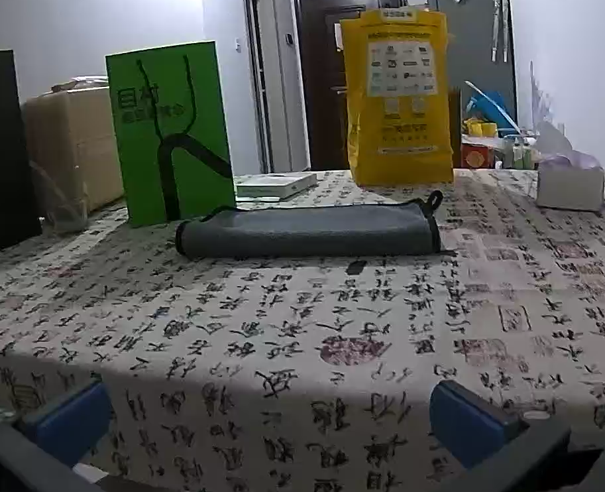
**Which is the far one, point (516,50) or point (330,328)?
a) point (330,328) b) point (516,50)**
b

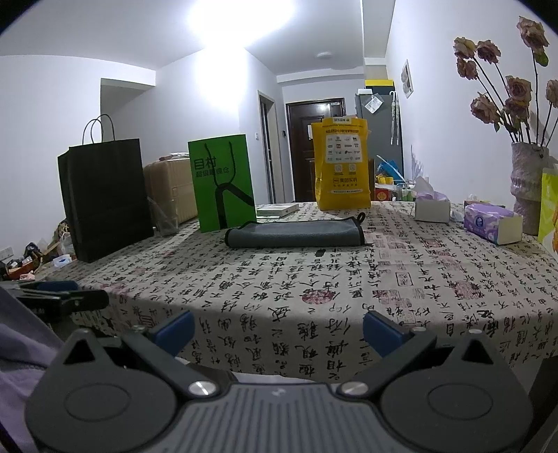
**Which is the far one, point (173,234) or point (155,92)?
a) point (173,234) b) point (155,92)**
b

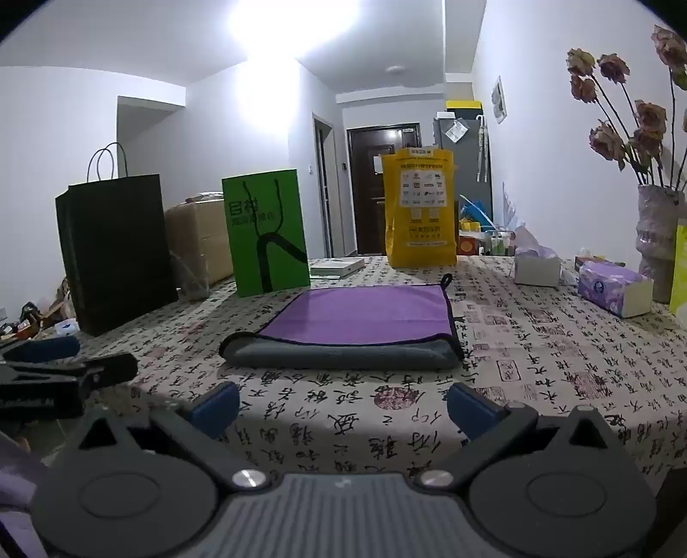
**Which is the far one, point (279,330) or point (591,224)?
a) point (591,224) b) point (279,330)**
a

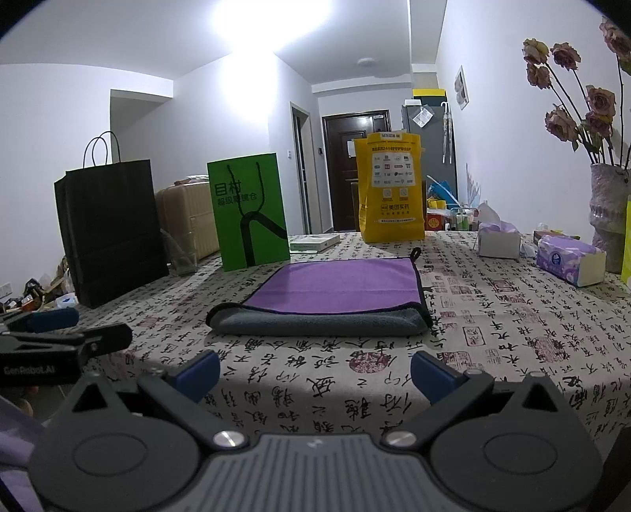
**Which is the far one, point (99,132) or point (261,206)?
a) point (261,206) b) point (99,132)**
b

